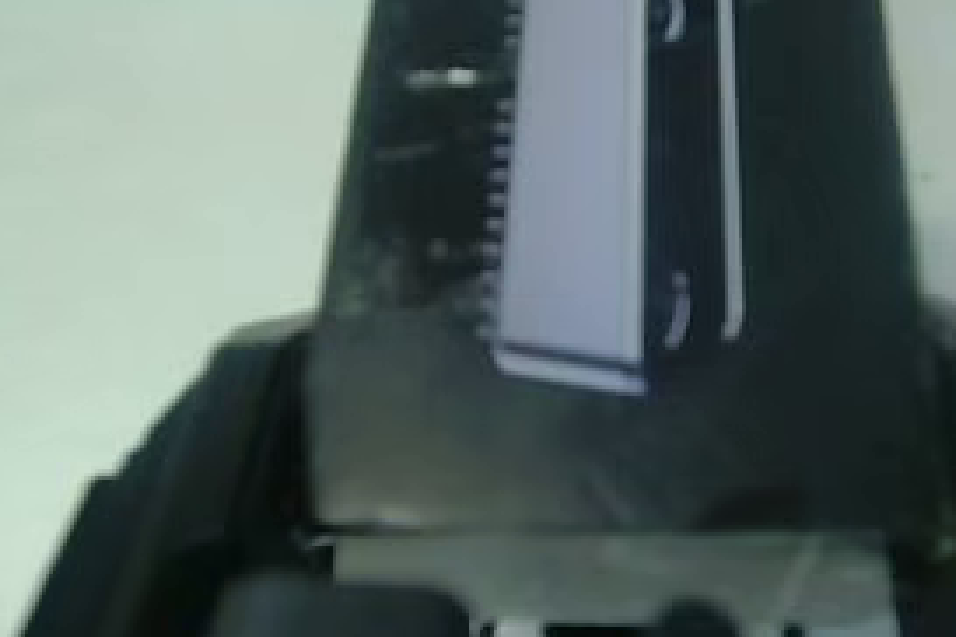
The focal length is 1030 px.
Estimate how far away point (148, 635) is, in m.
0.070
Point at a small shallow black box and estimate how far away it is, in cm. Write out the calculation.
Pixel: (621, 302)
Edges: (355, 124), (894, 124)
Size in pixels = 894 - 355 = 539 px
Physical size ≈ 5.3 cm
Distance = focal length · physical size / size in pixels = 1030 · 5.3 / 539 = 10.1 cm
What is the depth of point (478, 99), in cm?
10.3
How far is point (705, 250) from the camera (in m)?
0.094
